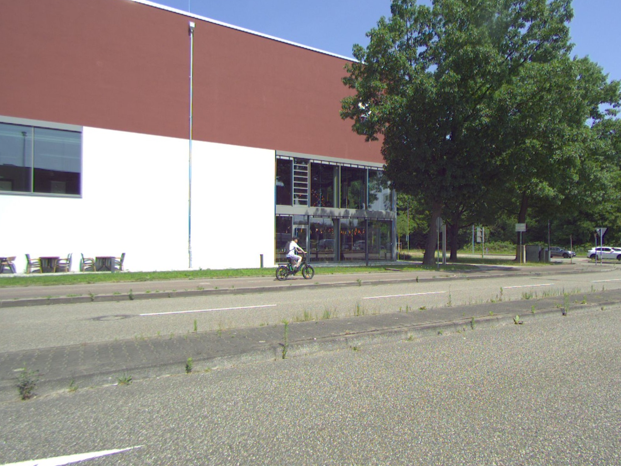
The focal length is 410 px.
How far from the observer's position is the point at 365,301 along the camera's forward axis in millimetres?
9981

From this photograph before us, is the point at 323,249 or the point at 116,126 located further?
the point at 323,249

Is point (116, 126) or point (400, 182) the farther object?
point (400, 182)

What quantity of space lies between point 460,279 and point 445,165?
284 inches

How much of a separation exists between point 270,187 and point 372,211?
27.0ft

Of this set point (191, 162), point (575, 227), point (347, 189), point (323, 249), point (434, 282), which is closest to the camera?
point (434, 282)

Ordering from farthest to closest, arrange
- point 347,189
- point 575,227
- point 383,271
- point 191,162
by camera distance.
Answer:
point 575,227 → point 347,189 → point 191,162 → point 383,271

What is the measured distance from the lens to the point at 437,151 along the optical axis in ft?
75.7

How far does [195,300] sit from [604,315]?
9.17 metres

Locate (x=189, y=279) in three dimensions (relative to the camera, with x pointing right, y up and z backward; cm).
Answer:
(-420, -158, -1454)

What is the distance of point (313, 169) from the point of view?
109 ft

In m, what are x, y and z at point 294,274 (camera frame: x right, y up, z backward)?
(-0.60, -1.60, -16.27)

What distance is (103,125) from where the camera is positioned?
22.2m

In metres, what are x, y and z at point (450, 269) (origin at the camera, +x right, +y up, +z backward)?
(7.09, -1.79, -20.26)

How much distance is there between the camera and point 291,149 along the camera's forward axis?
27302 millimetres

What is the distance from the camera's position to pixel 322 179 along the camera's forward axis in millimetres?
33375

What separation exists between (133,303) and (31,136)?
15.7 m

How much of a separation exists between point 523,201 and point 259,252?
29118 millimetres

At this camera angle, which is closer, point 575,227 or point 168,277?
point 168,277

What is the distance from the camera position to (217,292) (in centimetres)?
1316

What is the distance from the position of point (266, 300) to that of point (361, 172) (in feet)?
80.5

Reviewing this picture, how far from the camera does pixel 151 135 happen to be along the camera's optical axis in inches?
918

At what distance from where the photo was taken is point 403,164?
24.3 meters
